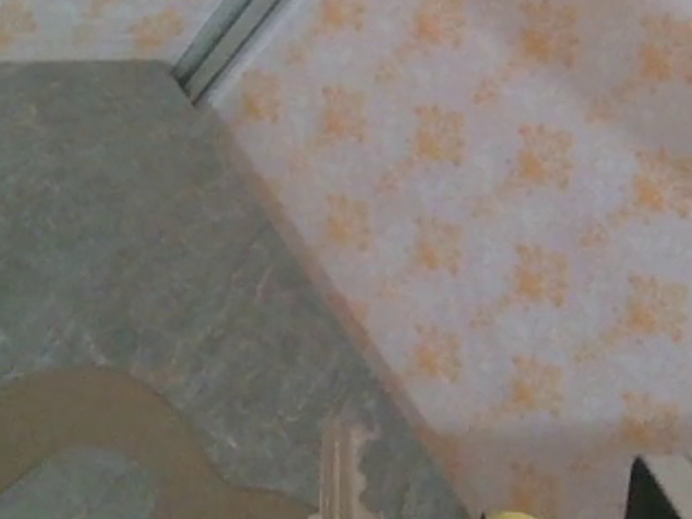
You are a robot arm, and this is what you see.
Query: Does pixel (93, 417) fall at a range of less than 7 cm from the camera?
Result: No
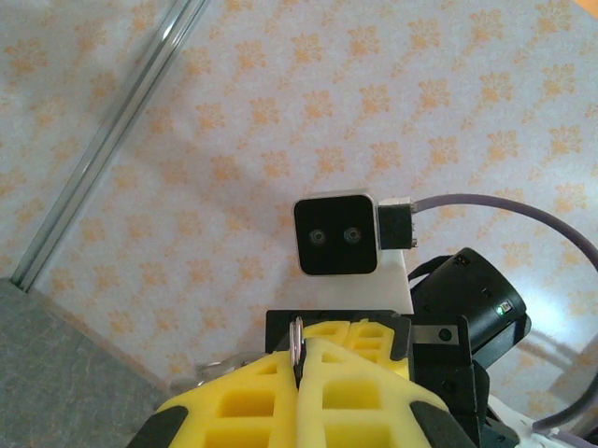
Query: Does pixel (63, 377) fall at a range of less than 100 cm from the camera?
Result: Yes
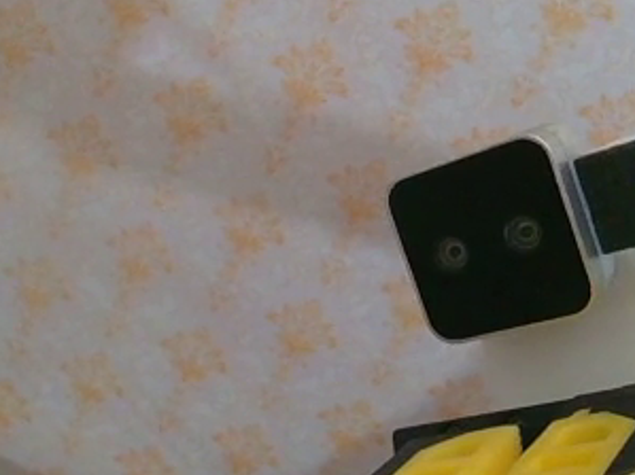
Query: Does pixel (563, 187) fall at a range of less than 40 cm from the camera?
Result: Yes
